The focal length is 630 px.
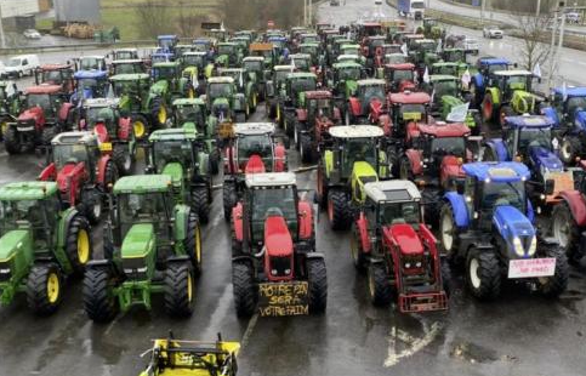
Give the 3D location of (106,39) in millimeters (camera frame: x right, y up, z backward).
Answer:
(-16907, 13491, -57405)

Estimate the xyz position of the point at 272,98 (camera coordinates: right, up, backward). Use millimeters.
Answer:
(-893, 3897, -27395)

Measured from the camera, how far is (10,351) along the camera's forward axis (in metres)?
10.5

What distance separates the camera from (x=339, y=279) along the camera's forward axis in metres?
12.6

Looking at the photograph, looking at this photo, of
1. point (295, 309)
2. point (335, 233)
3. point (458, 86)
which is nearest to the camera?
point (295, 309)

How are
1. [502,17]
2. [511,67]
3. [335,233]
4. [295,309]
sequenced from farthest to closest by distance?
[502,17] → [511,67] → [335,233] → [295,309]

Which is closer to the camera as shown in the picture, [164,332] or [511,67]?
[164,332]

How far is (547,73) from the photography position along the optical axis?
3515 centimetres

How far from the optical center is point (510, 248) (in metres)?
11.1

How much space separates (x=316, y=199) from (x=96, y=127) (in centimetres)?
978

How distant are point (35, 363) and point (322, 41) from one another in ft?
114

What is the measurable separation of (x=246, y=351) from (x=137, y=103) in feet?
54.8

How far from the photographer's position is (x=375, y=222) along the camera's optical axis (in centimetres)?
1179

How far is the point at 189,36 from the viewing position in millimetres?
58584

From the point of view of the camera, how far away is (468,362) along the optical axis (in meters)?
9.83

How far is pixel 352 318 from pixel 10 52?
45.6 meters

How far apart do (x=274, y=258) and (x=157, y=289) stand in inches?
88.1

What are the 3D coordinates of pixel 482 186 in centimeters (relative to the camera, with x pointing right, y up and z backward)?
(361, 3, -1185)

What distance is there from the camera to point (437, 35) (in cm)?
4711

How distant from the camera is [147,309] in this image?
11.5 m

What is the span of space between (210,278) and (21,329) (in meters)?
3.50

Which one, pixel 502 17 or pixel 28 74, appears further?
pixel 502 17

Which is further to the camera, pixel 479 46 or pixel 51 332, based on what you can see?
pixel 479 46
